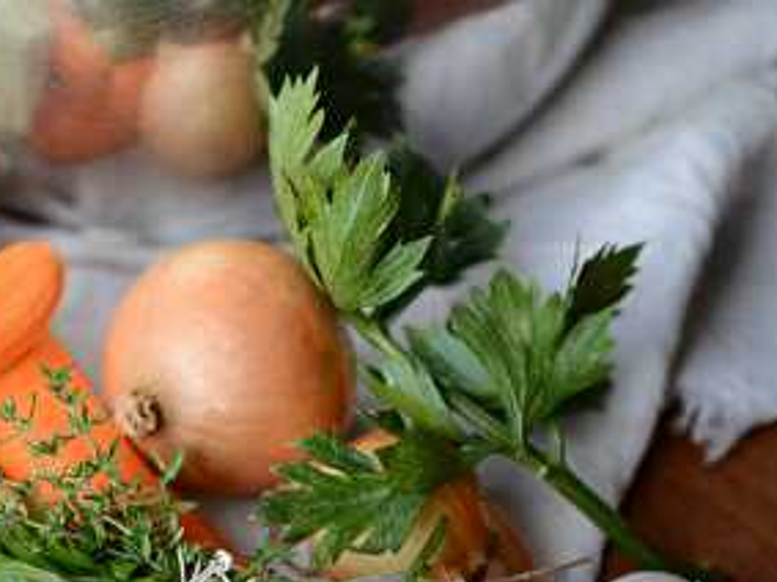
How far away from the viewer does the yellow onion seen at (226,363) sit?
Around 0.586 metres.
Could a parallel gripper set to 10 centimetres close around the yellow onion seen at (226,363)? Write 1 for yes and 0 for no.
1
